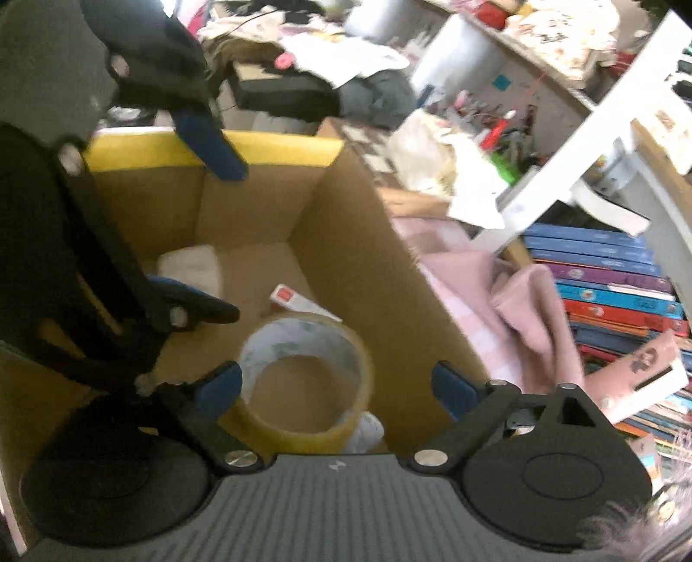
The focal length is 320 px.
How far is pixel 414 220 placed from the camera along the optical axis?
16.48 inches

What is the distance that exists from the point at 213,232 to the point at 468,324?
290mm

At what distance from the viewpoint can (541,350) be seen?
31.9 cm

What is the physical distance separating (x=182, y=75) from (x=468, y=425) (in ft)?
0.478

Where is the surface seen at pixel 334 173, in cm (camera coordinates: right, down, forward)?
(0.0, -8.4, 22.6)

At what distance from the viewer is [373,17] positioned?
723 millimetres

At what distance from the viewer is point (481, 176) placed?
1.041ft

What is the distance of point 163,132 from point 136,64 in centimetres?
7.6

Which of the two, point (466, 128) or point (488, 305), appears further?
point (466, 128)

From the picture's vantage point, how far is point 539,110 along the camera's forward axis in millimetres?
548

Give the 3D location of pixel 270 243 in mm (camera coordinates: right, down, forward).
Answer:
(-58, -40, 284)

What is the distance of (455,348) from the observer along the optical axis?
164 millimetres

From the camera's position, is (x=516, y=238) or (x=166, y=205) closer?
(x=166, y=205)

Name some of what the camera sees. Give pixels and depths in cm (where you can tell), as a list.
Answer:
- small red-and-white carton [299, 303]: 22.8 cm
- bottle [368, 428]
- tape roll [303, 376]: 23.0 cm
- box [346, 242]: 22.5 cm
- pink cloth [510, 298]: 32.3 cm

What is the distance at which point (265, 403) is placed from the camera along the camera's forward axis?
8.14 inches

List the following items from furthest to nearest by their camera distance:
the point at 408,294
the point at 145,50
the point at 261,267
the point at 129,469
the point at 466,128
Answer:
1. the point at 466,128
2. the point at 261,267
3. the point at 408,294
4. the point at 145,50
5. the point at 129,469

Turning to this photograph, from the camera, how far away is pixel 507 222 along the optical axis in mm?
413

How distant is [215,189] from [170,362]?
0.120 meters
